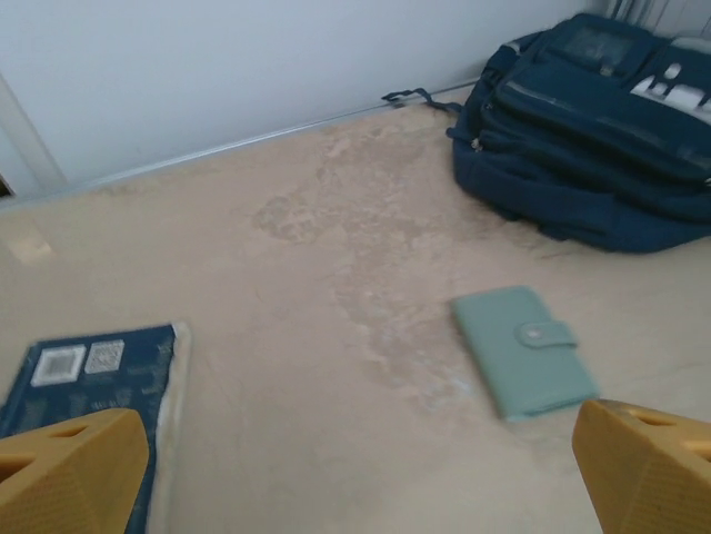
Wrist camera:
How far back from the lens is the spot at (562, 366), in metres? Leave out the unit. 0.321
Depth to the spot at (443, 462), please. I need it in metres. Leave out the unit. 0.295
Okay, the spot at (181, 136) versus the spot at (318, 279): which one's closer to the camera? spot at (318, 279)
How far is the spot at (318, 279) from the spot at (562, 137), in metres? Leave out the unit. 0.297
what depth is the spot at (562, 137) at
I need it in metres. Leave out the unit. 0.453
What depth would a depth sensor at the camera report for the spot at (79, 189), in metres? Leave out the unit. 0.507
